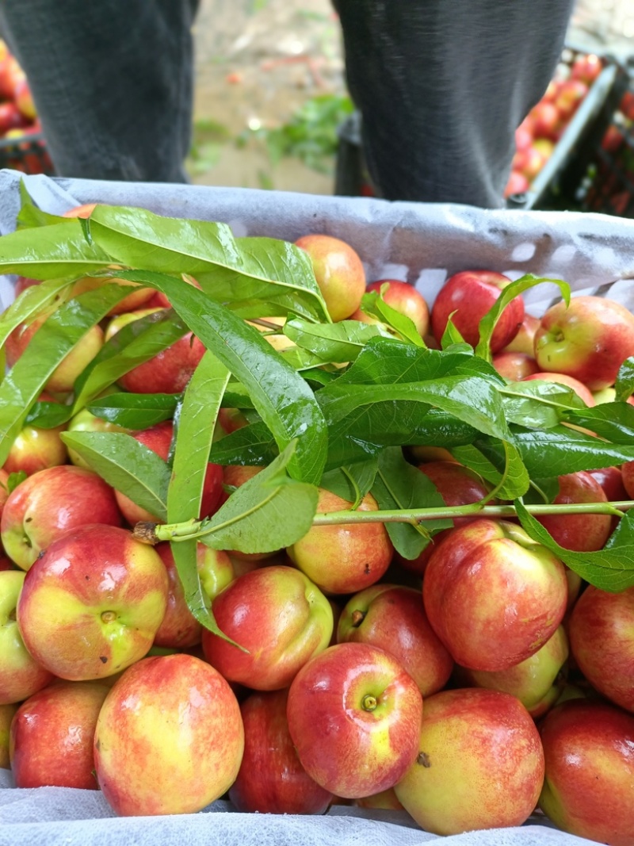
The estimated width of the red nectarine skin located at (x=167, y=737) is 6 cm.
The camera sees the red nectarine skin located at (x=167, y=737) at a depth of 32 cm.
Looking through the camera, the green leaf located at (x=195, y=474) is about 33 cm away.
